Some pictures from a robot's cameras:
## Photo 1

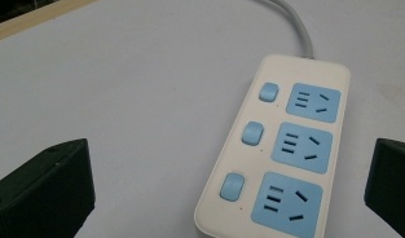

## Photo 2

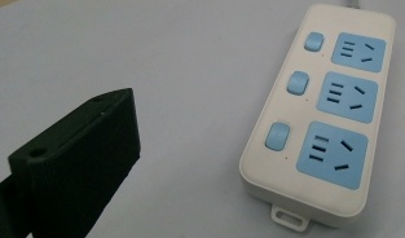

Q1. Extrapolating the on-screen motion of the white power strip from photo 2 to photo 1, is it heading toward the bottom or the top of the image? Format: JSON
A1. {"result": "the bottom"}

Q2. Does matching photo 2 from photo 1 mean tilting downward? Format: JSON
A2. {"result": "yes"}

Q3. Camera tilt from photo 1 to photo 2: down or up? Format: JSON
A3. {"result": "down"}

